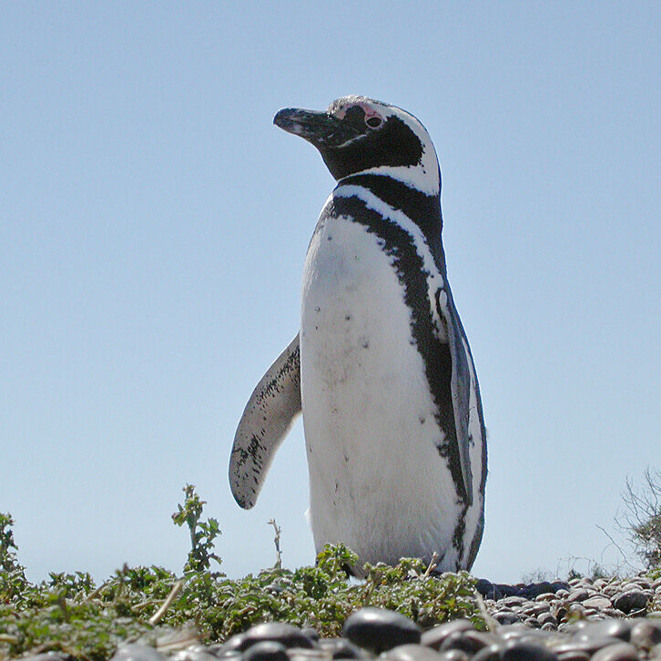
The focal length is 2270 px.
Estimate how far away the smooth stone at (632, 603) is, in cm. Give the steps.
Opposite edges: (612, 607), (649, 596)
Physical size ≈ 3.1 cm
Apparent size = √((649 - 612)² + (607 - 596)²) = 39 px
Depth = focal length × physical size / apparent size = 2270 × 3.1 / 39 = 180.4 cm
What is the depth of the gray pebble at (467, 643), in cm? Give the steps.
Opposite edges: (445, 638), (488, 645)
Physical size ≈ 2.4 cm
Apparent size = √((488 - 445)² + (645 - 638)²) = 44 px
Depth = focal length × physical size / apparent size = 2270 × 2.4 / 44 = 123.8 cm
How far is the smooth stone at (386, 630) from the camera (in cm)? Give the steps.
Opposite edges: (343, 625), (420, 638)
Physical size ≈ 4.5 cm
Apparent size = √((420 - 343)² + (638 - 625)²) = 78 px
Depth = focal length × physical size / apparent size = 2270 × 4.5 / 78 = 131.0 cm
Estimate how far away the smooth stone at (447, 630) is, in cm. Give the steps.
Opposite edges: (423, 645), (469, 621)
Physical size ≈ 3.0 cm
Apparent size = √((469 - 423)² + (645 - 621)²) = 52 px
Depth = focal length × physical size / apparent size = 2270 × 3.0 / 52 = 131.0 cm
